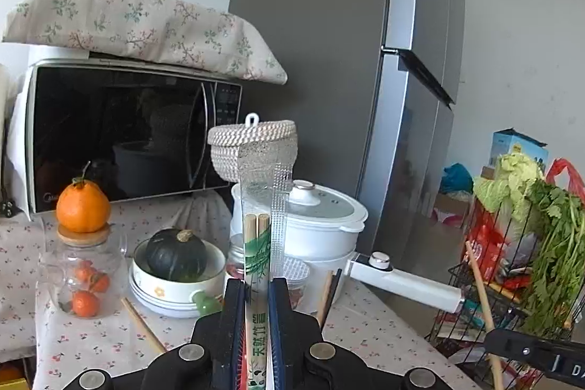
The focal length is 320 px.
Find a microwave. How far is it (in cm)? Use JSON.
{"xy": [136, 122], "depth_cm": 55.5}
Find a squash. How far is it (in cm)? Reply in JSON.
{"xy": [175, 255], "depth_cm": 47.3}
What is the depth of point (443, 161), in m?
1.330
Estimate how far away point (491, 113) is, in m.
2.269
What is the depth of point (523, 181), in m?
0.391
